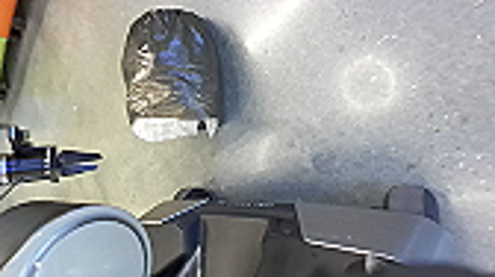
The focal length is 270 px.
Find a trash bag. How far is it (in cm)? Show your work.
Position in the image: (172, 69)
Opposite edges: (126, 77), (217, 71)
Span in the image = √((217 − 126)² + (77 − 71)²) = 91 px
Physical span ≈ 23.3 cm
Depth = focal length × physical span ÷ span in the image = 270 × 23.3 ÷ 91 = 69.1 cm
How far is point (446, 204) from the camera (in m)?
0.496
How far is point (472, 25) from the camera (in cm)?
45.0
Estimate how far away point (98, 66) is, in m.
1.169
